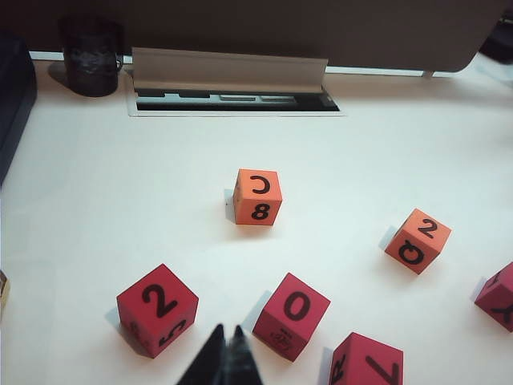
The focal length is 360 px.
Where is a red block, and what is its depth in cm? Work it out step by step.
Position in the image: (157, 306)
Endpoints: (131, 331), (184, 284)
Apparent size = √((184 - 131)² + (331 - 284)²) = 71 px
Actual size ≈ 6.3 cm
Distance = focal length × actual size / apparent size = 360 × 6.3 / 71 = 31.9 cm
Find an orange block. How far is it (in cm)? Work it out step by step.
Position in the image: (257, 194)
Endpoints: (256, 224), (258, 170)
Apparent size = √((258 - 256)² + (224 - 170)²) = 54 px
Actual size ≈ 6.9 cm
Distance = focal length × actual size / apparent size = 360 × 6.9 / 54 = 46.0 cm
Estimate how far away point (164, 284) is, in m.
0.334
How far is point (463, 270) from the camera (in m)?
0.493
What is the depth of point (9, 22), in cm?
55.2
